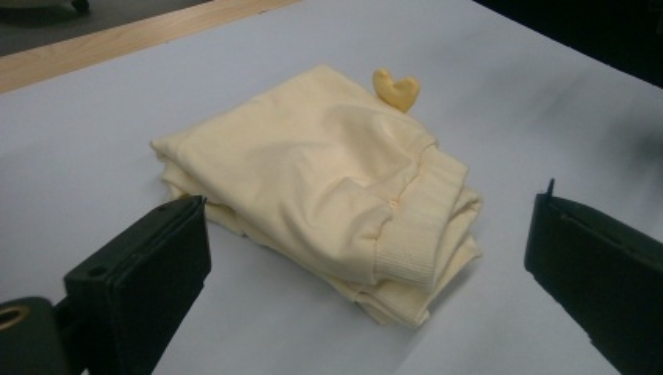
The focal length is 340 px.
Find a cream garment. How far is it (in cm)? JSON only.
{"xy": [326, 177], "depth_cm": 21.7}
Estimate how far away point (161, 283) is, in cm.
6.7
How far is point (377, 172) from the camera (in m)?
0.215
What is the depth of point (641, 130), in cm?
33.8
